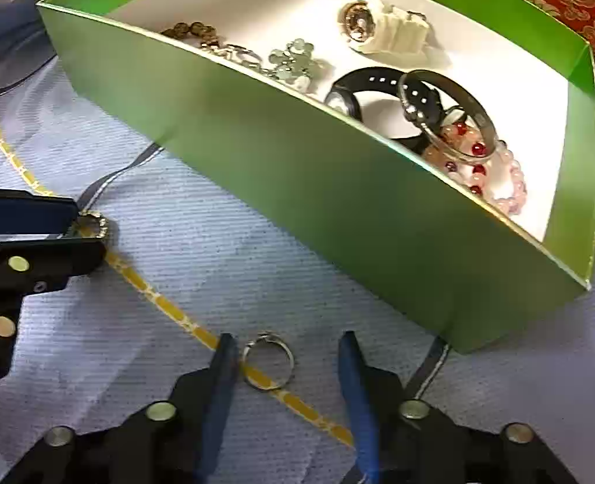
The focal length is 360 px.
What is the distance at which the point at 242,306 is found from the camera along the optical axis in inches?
5.25

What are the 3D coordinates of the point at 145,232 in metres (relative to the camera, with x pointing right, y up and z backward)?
(-0.066, 0.005, -0.146)

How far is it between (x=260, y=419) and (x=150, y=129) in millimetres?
138

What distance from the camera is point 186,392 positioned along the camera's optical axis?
84 millimetres

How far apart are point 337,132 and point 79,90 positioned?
0.188 meters

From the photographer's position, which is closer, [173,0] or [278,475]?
[278,475]

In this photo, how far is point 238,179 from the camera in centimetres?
13.9

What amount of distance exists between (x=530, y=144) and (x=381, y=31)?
11.6 cm

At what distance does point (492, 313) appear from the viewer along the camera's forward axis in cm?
9.6

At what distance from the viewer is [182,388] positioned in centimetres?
8.6

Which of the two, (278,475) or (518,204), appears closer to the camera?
(278,475)

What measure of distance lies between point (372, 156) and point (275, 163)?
0.039 meters

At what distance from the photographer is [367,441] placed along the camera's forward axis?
71 mm

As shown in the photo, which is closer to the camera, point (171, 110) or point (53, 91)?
point (171, 110)

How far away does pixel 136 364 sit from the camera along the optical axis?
0.388 feet

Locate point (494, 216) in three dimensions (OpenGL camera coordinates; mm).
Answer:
(45, 6, -73)

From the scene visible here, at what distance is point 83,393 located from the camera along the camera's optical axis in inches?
4.28
